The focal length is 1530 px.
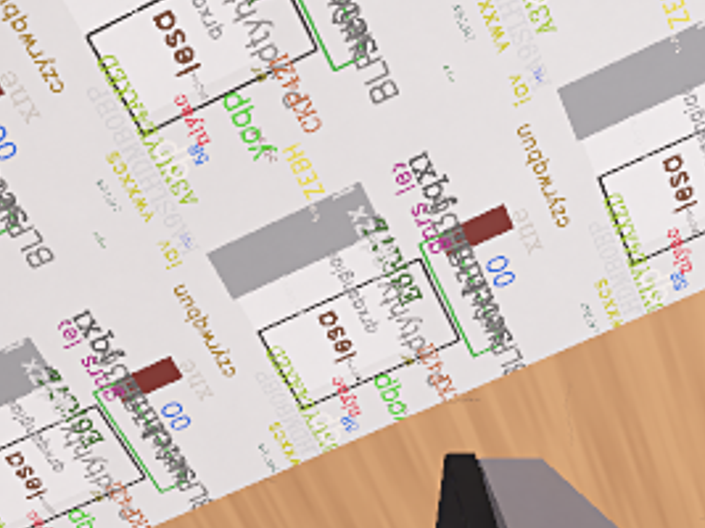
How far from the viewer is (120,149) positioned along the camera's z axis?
26.5 centimetres

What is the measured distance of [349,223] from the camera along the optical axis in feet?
0.921

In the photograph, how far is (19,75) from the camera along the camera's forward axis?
0.255 m

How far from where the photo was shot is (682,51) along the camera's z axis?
0.274 m

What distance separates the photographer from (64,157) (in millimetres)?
264
